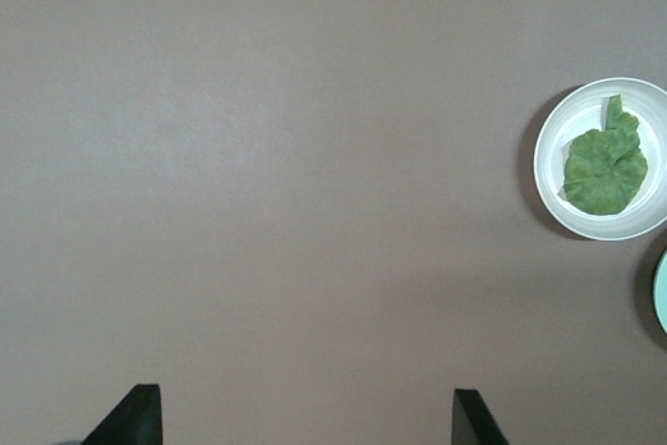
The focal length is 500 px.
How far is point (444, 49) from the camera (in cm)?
61.2
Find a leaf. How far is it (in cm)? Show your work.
Pixel: (606, 165)
Edges: (573, 203), (636, 131)
Size in pixels = sqrt((636 - 573)^2 + (203 - 131)^2) = 96 px
Actual size: about 11.5 cm
Distance = focal length * actual size / size in pixels = 500 * 11.5 / 96 = 59.9 cm
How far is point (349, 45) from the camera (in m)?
0.614
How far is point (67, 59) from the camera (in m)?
0.622
